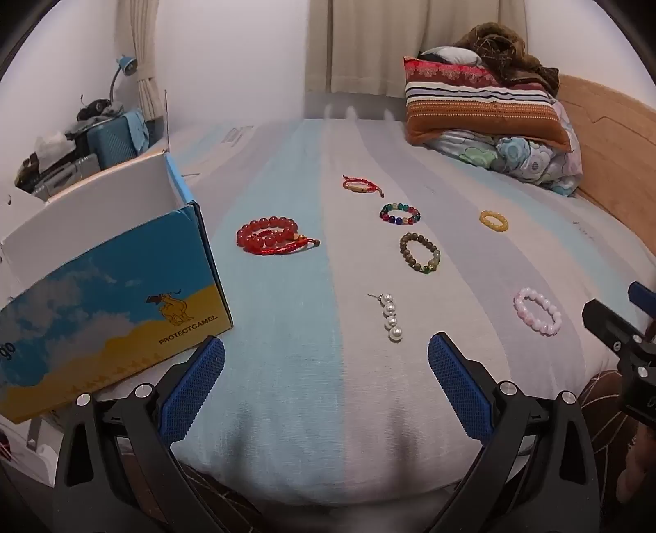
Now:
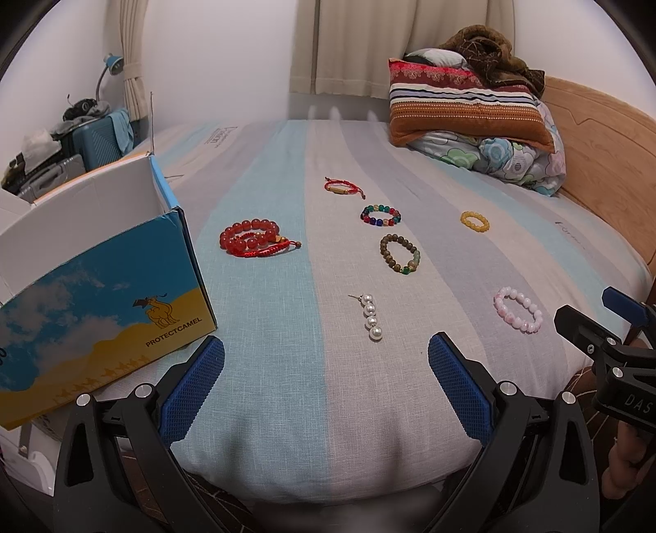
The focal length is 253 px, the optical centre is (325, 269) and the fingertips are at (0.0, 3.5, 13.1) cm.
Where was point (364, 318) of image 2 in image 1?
[383, 318]
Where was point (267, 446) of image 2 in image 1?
[281, 447]
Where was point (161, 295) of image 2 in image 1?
[175, 292]
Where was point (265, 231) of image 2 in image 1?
[283, 229]
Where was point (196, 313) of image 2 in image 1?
[211, 310]
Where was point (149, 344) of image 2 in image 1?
[162, 342]
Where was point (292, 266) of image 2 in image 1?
[310, 264]
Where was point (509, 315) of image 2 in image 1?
[529, 316]
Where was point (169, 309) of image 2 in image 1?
[184, 306]
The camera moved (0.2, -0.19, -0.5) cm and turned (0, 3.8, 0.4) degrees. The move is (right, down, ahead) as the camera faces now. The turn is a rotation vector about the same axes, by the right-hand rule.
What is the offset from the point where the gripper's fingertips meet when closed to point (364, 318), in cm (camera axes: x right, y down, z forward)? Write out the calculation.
Match in image 1: (383, 318)
Lens distortion: small
Without the rotation = (383, 318) rotated by (0, -3.8, -0.4) degrees = (366, 317)
Disparity in x = 366 − 364 = 2 px, too small to triangulate
Depth ≈ 22.8 cm
Right of the camera = (x − centre x) × depth ÷ focal length = (364 − 325) × 22.8 ÷ 253 = 3.5 cm
Down from the camera = (y − centre y) × depth ÷ focal length = (318 − 269) × 22.8 ÷ 253 = 4.4 cm
Offset = (right, down, depth) − fingertips = (3.5, 4.4, 22.8) − (0.0, 3.5, 13.1) = (3.5, 0.9, 9.7) cm
Would closing now pinch that exact spot? no
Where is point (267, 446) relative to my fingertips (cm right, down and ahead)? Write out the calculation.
Match in image 1: (281, 447)
Lens distortion: too large to triangulate
Depth ≈ 14.0 cm
Right of the camera ≈ -4.0 cm
Down from the camera ≈ 12.3 cm
Offset = (right, down, depth) − fingertips = (-4.0, 12.3, 14.0) − (0.0, 3.5, 13.1) = (-4.0, 8.8, 0.9) cm
Would closing now pinch that exact spot? no
